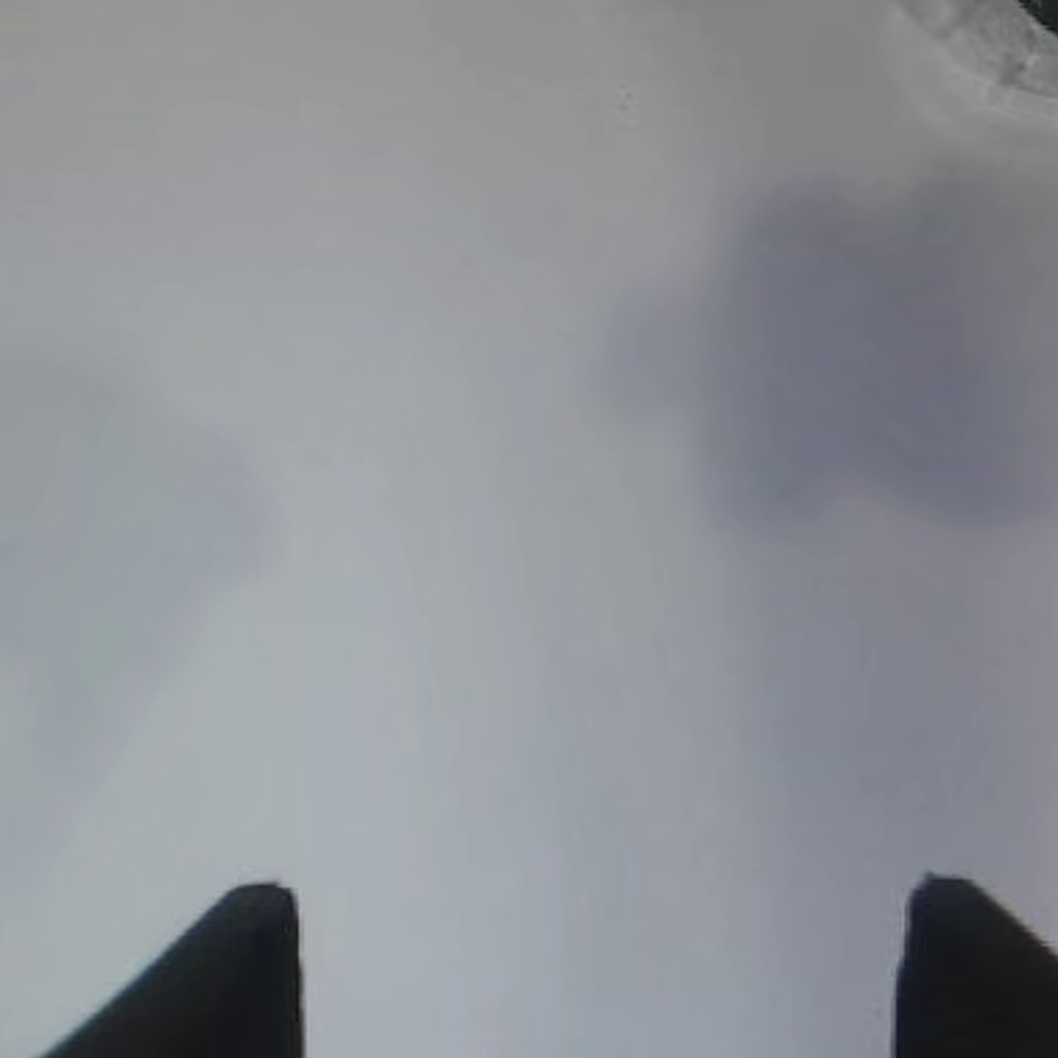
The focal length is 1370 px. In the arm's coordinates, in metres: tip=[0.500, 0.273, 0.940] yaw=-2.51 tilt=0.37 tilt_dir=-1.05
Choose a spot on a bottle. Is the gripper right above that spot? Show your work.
Bottle: at (1053, 57)
Spot straight below the gripper: (550, 769)
Gap right in the image ≈ 0.103 m
Gap up in the image ≈ 0.150 m
Image right, in the arm's axes = (cos(yaw), sin(yaw)) = (cos(-2.51), sin(-2.51)) = (-0.807, -0.590)
Image up, in the arm's axes = (-sin(yaw), cos(yaw)) = (0.590, -0.807)
Move = gap right × image right + gap up × image up = 0.103 × (-0.807, -0.590) + 0.150 × (0.590, -0.807) = (0.005, -0.182) m
Target = tip + move = (0.500, 0.273) + (0.005, -0.182) = (0.505, 0.091) m
Length of the move = √(0.005² + (-0.182)²) = 0.182 m
Lined up (within 0.02 m)? 0.182 ≥ 0.02, so no
